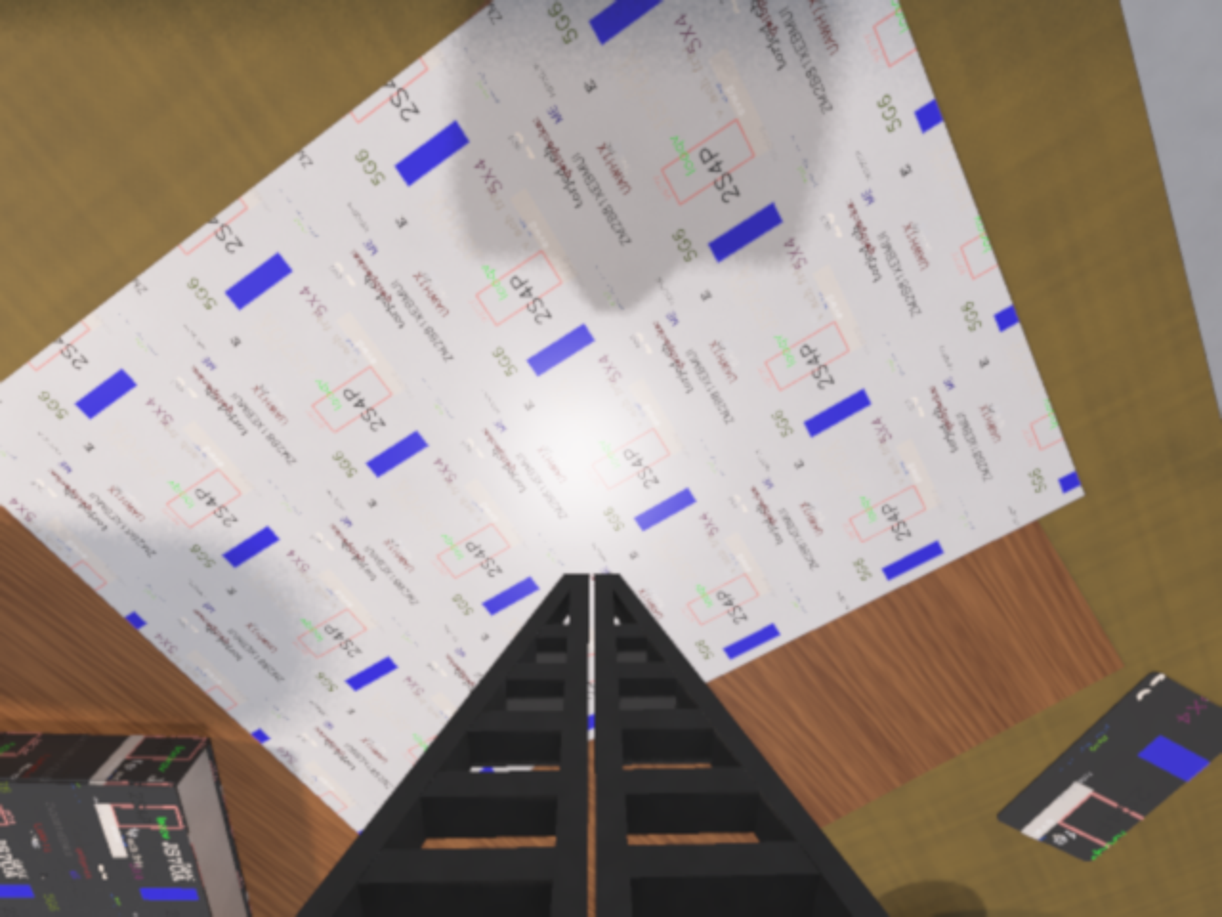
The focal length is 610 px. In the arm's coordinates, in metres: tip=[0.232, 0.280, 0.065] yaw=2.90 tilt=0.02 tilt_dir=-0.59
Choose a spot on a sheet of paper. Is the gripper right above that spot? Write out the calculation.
Sheet of paper: pixel (547, 373)
Going straight down, the gripper lands at: (596, 423)
Gap right in the picture ≈ -0.015 m
Gap up in the picture ≈ 0.015 m
Picture right, in the arm's axes = (cos(yaw), sin(yaw)) = (cos(2.90), sin(2.90)) = (-0.971, 0.239)
Picture up, in the arm's axes = (-sin(yaw), cos(yaw)) = (-0.239, -0.971)
Move = gap right · picture right + gap up · picture up = -0.015 · (-0.971, 0.239) + 0.015 · (-0.239, -0.971) = (0.011, -0.018) m
New position = tip + move = (0.232, 0.280) + (0.011, -0.018) = (0.243, 0.262) m
Length of the move = √(0.011² + (-0.018)²) = 0.021 m
Lined up (within 0.02 m)? 0.021 ≥ 0.02, so no
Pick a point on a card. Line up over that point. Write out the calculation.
Card: pixel (1119, 768)
Going straight down, the gripper lands at: (596, 423)
Gap right in the picture ≈ 0.207 m
Gap up in the picture ≈ -0.142 m
Picture right, in the arm's axes = (cos(yaw), sin(yaw)) = (cos(2.90), sin(2.90)) = (-0.971, 0.239)
Picture up, in the arm's axes = (-sin(yaw), cos(yaw)) = (-0.239, -0.971)
Move = gap right · picture right + gap up · picture up = 0.207 · (-0.971, 0.239) + (-0.142) · (-0.239, -0.971) = (-0.167, 0.187) m
New position = tip + move = (0.232, 0.280) + (-0.167, 0.187) = (0.065, 0.467) m
Length of the move = √((-0.167)² + 0.187²) = 0.251 m
Lined up before moving (within 0.02 m)? 0.251 ≥ 0.02, so no
